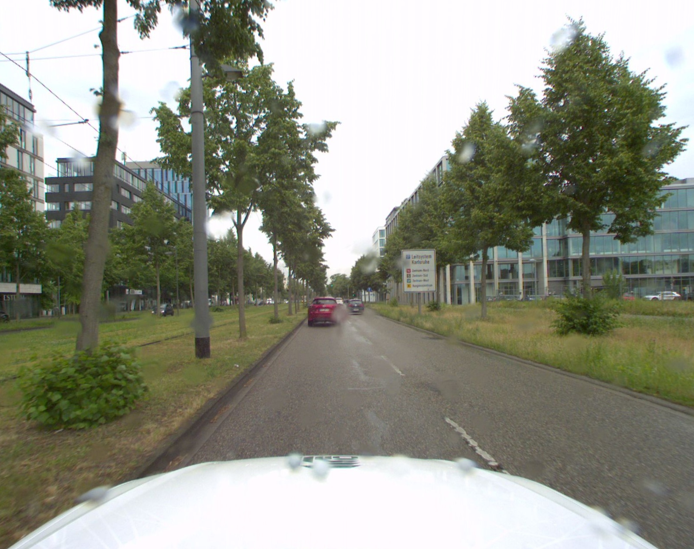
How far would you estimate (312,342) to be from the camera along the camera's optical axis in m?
14.6

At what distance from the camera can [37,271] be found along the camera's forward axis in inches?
1415

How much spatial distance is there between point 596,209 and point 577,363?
37.0ft

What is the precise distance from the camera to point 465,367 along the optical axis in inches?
365

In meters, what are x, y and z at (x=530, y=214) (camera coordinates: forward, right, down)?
(16.21, 6.67, -2.15)

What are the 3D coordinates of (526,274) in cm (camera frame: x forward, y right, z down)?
(7377, 2991, 14)

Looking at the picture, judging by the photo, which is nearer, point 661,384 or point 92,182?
point 92,182

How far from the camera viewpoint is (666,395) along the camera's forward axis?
20.5ft

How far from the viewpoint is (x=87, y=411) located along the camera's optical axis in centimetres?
428

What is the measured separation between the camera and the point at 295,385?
24.1 feet

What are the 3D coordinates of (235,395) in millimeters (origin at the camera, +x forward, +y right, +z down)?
(6533, -1803, 1908)

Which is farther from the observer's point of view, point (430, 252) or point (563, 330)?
point (430, 252)

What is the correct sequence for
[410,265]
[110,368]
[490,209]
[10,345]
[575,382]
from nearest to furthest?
[110,368], [575,382], [10,345], [490,209], [410,265]

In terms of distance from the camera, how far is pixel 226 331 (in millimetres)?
18970

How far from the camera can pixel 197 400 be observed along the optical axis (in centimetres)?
541

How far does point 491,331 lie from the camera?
1595cm

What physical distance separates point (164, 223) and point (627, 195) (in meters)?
30.8

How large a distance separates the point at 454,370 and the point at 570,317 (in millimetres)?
8194

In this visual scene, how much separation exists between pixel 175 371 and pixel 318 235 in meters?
24.7

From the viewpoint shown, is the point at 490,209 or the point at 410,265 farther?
the point at 410,265

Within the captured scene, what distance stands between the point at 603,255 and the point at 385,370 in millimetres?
74472

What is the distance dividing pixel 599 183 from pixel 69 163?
1505 cm

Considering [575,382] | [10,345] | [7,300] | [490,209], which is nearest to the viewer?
[575,382]
